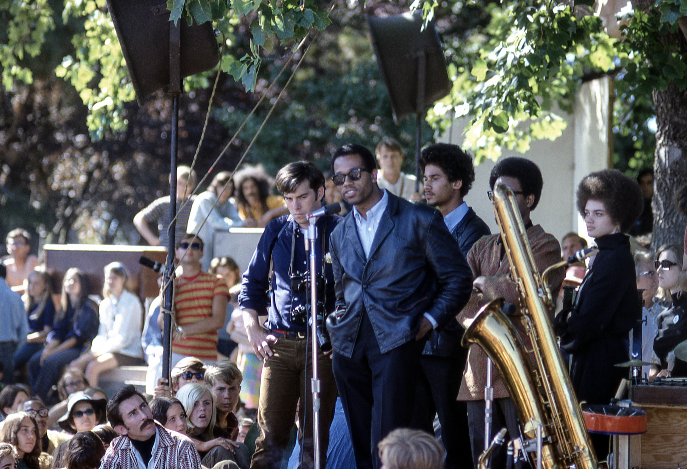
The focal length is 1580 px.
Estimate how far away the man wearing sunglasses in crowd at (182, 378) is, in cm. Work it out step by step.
Endpoints: (154, 389), (205, 367)
Physical size ≈ 40.7 cm
Size in the image = √((205 - 154)² + (389 - 367)²) = 56 px
Distance = focal length · physical size / size in the image = 1580 · 40.7 / 56 = 1148.3 cm
